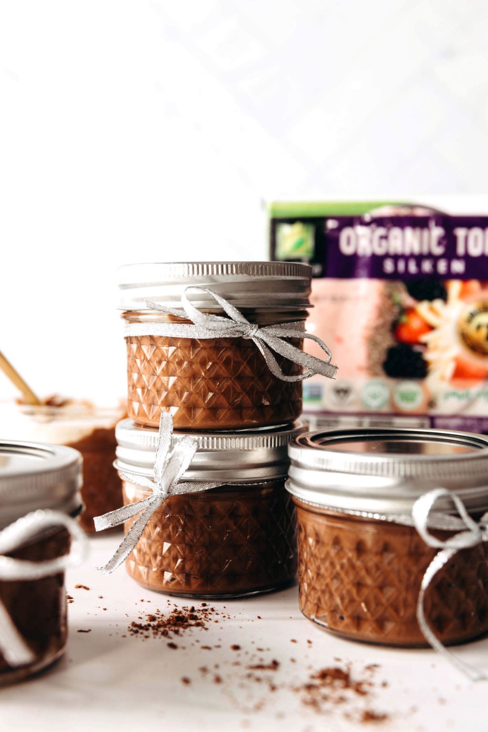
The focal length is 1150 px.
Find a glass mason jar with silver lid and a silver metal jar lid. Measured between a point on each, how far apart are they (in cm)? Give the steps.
Glass mason jar with silver lid: pixel (217, 342), depth ≈ 41.3 cm
Silver metal jar lid: pixel (219, 281), depth ≈ 41.3 cm
Offset in the image plane ≈ 2.2 cm
Depth offset = 41.3 - 41.3 = 0.0 cm
Straight-line distance = sqrt(offset in the image plane^2 + depth offset^2) = sqrt(2.2^2 + 0.0^2) = 2.2 cm
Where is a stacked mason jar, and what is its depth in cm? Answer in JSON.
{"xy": [212, 423], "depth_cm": 41.9}
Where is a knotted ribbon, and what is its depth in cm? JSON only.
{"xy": [238, 330], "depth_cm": 41.0}
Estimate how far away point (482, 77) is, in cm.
53.7
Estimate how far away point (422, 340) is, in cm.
52.1
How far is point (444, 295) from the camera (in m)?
0.520
